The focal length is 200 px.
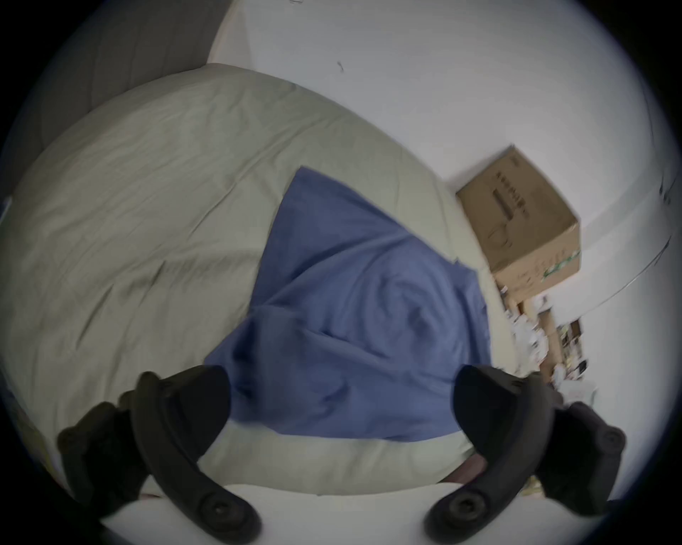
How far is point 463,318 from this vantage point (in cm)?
35.2

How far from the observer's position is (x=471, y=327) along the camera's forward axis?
36.1 centimetres

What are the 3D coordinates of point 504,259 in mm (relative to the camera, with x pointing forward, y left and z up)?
(693, -709, 60)

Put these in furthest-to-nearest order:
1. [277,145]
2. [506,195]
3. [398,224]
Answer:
1. [506,195]
2. [398,224]
3. [277,145]

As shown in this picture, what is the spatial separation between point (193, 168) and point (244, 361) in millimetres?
218

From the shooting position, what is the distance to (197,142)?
18.9 centimetres

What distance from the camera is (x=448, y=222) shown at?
566 mm

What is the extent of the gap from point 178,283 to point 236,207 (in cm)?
9.9

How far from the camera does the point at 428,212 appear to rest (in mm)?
490

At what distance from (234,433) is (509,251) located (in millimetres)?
1016

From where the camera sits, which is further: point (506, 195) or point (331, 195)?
point (506, 195)

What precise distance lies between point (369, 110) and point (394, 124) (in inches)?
5.17

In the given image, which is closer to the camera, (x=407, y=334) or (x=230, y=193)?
(x=230, y=193)

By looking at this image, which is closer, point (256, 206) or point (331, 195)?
point (256, 206)

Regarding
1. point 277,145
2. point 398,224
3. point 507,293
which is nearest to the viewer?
point 277,145

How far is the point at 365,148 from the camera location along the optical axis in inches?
18.05

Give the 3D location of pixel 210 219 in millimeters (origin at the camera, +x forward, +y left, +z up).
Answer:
(166, 127, 53)

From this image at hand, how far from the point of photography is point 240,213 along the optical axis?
18.8 cm

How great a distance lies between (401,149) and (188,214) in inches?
31.04

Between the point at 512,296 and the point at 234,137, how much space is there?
1301 mm

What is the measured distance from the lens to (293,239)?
21.3 centimetres

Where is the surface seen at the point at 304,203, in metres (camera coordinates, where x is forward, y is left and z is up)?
(0.245, 0.046, 0.089)

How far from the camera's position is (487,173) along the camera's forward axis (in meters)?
0.86
